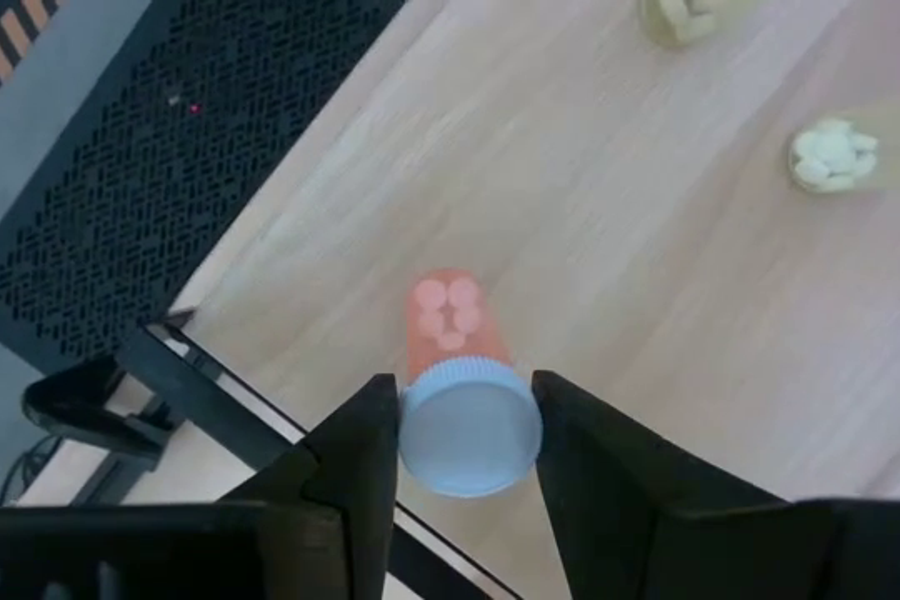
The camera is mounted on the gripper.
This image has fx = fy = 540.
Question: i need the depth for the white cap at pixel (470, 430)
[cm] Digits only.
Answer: 9.3

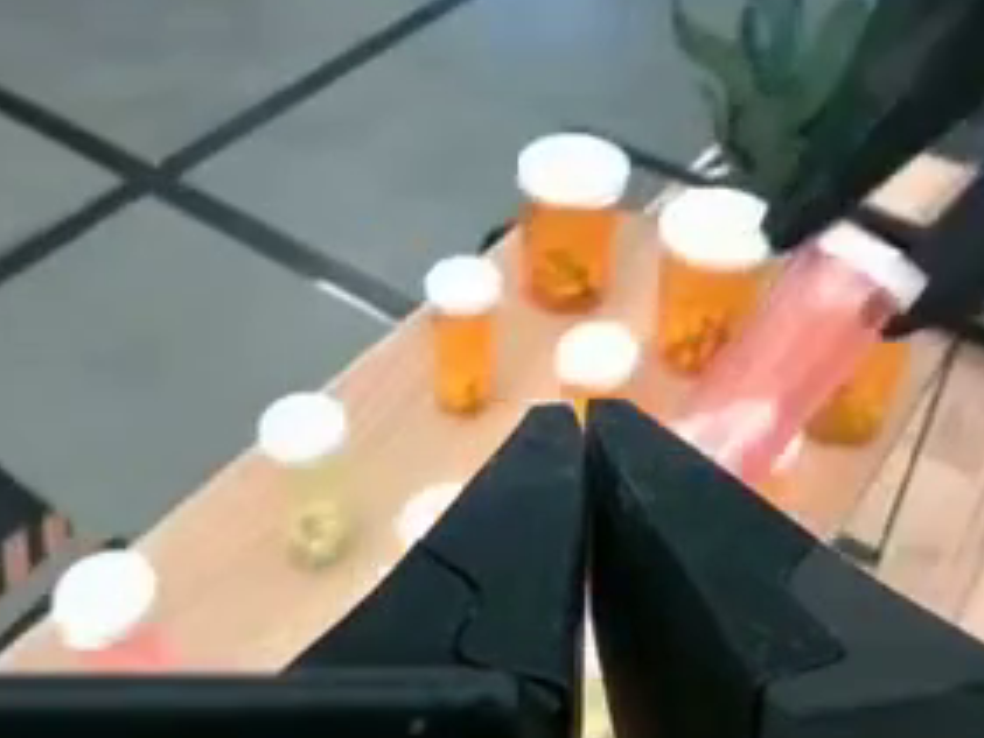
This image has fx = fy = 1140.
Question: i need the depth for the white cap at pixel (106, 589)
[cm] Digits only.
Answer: 31.1

